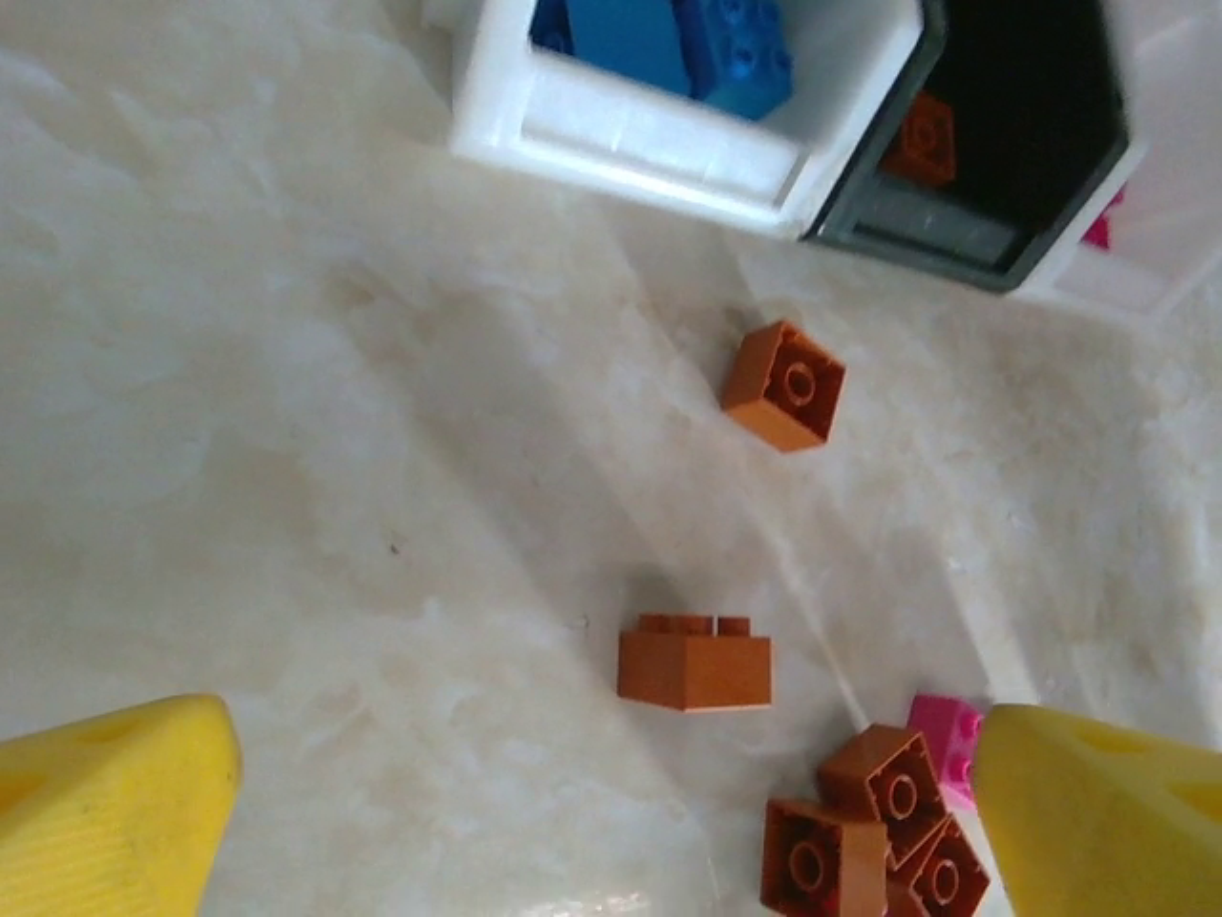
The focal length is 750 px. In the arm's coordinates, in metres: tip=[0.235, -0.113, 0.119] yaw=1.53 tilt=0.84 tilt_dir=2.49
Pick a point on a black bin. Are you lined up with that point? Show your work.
Black bin: at (1022, 125)
Where the gripper would land if lowered vertically: (364, 680)
Error right in the image: about 0.229 m
Error up in the image: about 0.209 m
Image right, in the arm's axes = (cos(yaw), sin(yaw)) = (cos(1.53), sin(1.53)) = (0.041, 0.999)
Image up, in the arm's axes = (-sin(yaw), cos(yaw)) = (-0.999, 0.041)
Move = error right * image right + error up * image up = 0.229 * (0.041, 0.999) + 0.209 * (-0.999, 0.041) = (-0.199, 0.237) m
Goal = tip + move = (0.235, -0.113) + (-0.199, 0.237) = (0.036, 0.124) m
Distance to move = sqrt((-0.199)^2 + 0.237^2) = 0.309 m
Lined up (within 0.02 m)? 0.309 >= 0.02, so no
